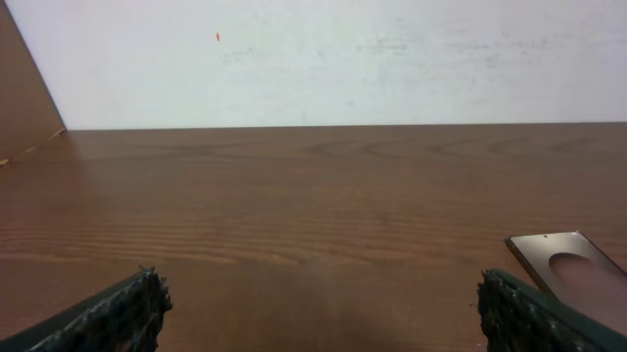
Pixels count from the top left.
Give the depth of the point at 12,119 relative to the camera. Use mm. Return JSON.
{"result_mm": 546}
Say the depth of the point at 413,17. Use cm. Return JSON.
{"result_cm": 51.1}
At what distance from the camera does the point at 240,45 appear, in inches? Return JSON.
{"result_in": 21.5}
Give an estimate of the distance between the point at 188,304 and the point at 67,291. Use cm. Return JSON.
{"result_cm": 12.3}
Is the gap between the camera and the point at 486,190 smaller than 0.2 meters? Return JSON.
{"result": false}
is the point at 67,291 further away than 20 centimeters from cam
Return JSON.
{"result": true}
